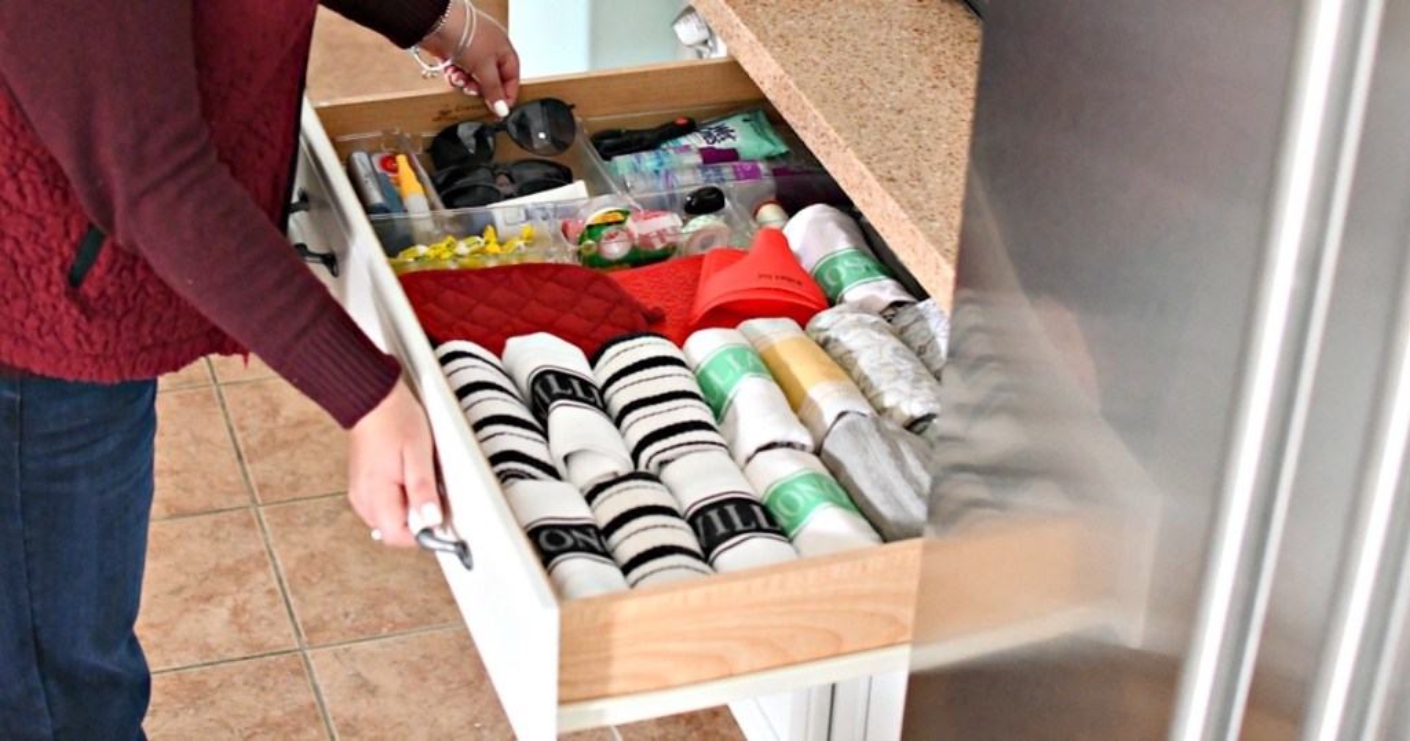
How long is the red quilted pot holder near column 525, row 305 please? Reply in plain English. I'd put the red quilted pot holder near column 525, row 305 at 0.21m.
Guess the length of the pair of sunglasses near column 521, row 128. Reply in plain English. I'd guess 0.14m.
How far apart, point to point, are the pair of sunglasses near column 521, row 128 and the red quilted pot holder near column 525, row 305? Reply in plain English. Somewhere around 0.32m.
